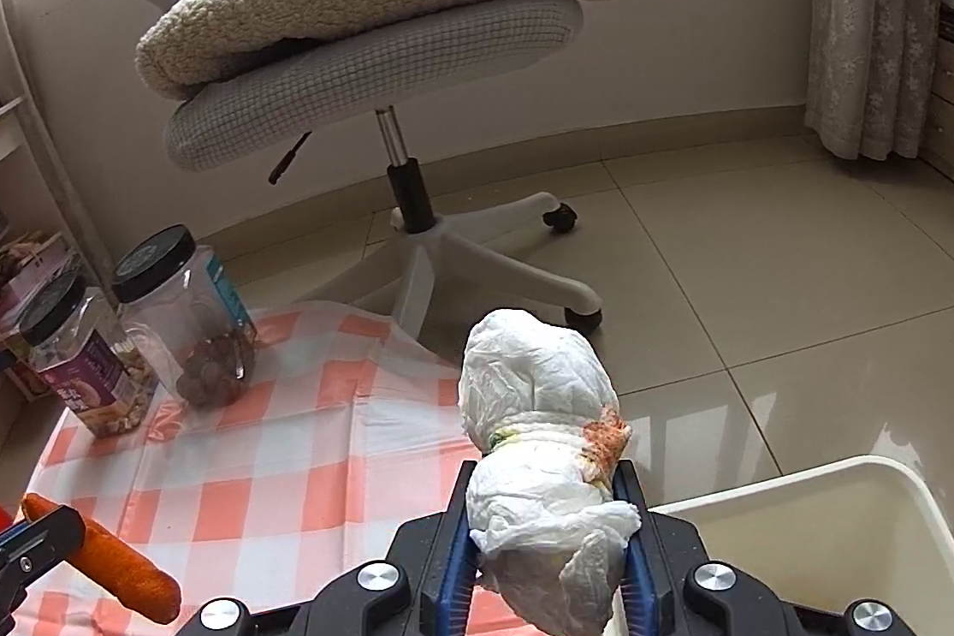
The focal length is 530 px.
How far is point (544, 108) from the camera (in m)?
1.192
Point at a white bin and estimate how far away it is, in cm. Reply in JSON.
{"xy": [953, 561], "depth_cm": 23.3}
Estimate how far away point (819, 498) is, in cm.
30.8
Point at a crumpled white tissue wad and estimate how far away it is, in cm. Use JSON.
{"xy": [542, 466], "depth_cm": 9.9}
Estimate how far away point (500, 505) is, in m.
0.093
